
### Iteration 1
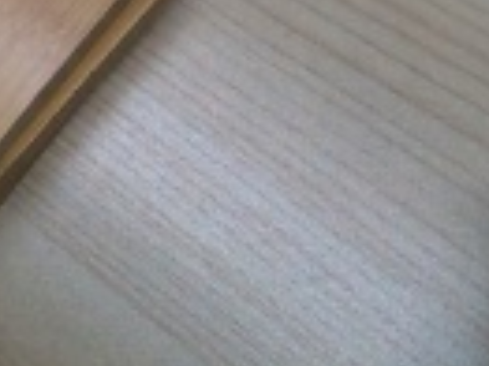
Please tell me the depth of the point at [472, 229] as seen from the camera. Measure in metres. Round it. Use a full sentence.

The camera's distance to the point at [472, 229] comes out to 0.11 meters.


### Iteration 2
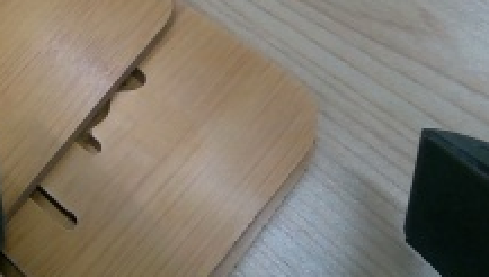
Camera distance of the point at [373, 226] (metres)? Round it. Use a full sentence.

The camera sees the point at [373, 226] at a depth of 0.11 meters.

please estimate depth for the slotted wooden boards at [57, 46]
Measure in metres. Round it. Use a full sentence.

In this image, the depth of the slotted wooden boards at [57, 46] is roughly 0.11 meters.

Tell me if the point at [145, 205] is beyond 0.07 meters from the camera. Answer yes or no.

Yes.

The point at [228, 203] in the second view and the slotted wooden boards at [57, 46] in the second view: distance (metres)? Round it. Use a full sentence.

Taking depth into account, the point at [228, 203] in the second view and the slotted wooden boards at [57, 46] in the second view are 0.06 meters apart.


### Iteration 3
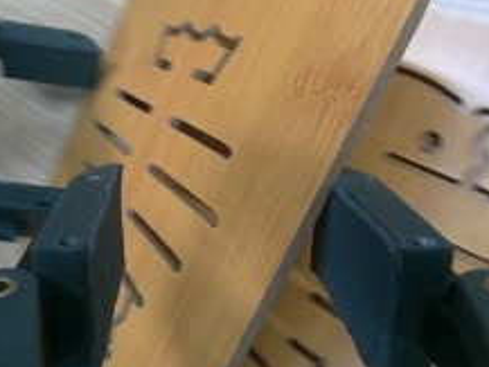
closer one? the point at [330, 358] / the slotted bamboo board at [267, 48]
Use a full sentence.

Looking at the point at [330, 358] and the slotted bamboo board at [267, 48], what sits nearer the lens is the slotted bamboo board at [267, 48].


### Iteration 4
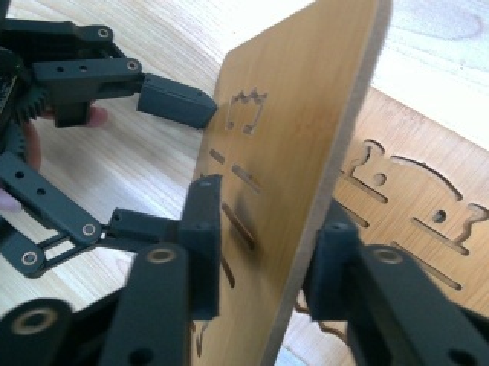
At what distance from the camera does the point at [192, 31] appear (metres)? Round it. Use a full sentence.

The point at [192, 31] appears at a camera distance of 0.20 meters.

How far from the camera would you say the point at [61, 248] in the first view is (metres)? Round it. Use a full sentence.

Measured from the camera, the point at [61, 248] in the first view is 0.11 meters away.

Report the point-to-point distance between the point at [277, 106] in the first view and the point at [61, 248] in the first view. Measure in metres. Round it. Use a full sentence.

The actual distance between the point at [277, 106] in the first view and the point at [61, 248] in the first view is close to 0.04 meters.

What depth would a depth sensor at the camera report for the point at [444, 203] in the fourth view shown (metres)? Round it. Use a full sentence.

The distance from the camera to the point at [444, 203] in the fourth view shown is 0.16 meters.

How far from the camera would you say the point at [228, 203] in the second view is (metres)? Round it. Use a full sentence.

Relative to the camera, the point at [228, 203] in the second view sits at a depth of 0.10 meters.

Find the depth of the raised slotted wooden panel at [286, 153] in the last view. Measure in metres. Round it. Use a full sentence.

Looking through the camera, the raised slotted wooden panel at [286, 153] in the last view is about 0.08 meters away.

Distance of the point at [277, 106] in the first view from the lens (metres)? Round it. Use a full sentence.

The point at [277, 106] in the first view lies at roughly 0.12 meters from the camera.

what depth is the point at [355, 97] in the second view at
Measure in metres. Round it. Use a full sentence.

The distance from the camera to the point at [355, 97] in the second view is 0.13 meters.

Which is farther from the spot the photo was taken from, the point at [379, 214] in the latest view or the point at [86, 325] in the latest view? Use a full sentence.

Of the two, the point at [379, 214] in the latest view and the point at [86, 325] in the latest view, the farther is the point at [379, 214] in the latest view.

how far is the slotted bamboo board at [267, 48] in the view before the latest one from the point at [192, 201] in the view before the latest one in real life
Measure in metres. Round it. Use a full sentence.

In the real scene, the point at [192, 201] in the view before the latest one and the slotted bamboo board at [267, 48] in the view before the latest one are separated by 0.04 meters, point to point.

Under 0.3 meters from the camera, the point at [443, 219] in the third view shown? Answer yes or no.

Yes.

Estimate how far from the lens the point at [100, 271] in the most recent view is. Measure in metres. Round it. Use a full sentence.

Relative to the camera, the point at [100, 271] in the most recent view sits at a depth of 0.24 meters.

